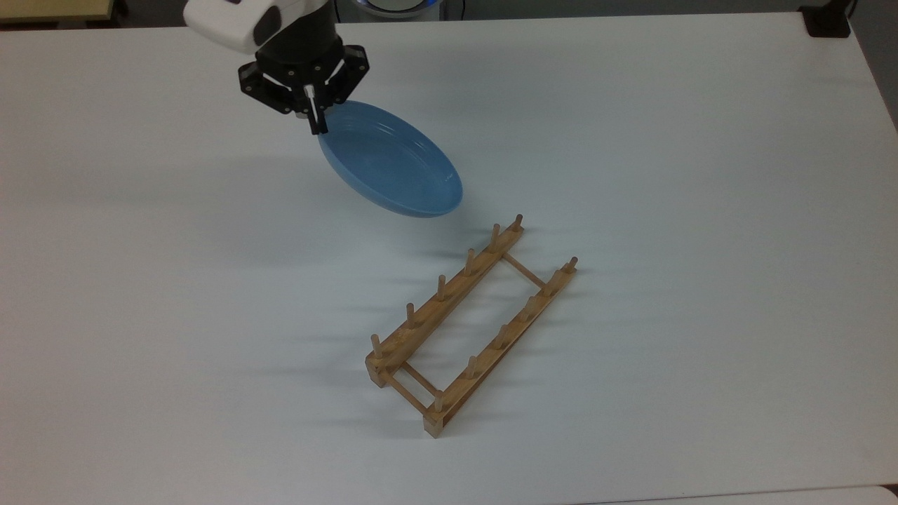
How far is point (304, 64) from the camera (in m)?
0.602
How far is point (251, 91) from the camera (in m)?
0.612
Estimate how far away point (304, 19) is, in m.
0.533
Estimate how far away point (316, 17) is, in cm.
53.7
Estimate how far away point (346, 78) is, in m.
0.633
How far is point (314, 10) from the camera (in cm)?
53.9
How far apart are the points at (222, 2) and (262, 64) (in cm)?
10.9
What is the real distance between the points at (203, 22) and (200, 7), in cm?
1.3
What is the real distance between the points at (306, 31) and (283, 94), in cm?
11.8
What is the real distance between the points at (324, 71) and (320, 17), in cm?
6.9
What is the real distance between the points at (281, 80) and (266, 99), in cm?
2.8
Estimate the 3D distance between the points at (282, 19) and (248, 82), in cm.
11.9
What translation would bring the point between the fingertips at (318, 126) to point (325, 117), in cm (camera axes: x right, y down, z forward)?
1.2, -0.6, -1.9
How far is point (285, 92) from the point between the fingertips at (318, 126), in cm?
5.9
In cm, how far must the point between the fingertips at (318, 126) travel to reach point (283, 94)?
6.0
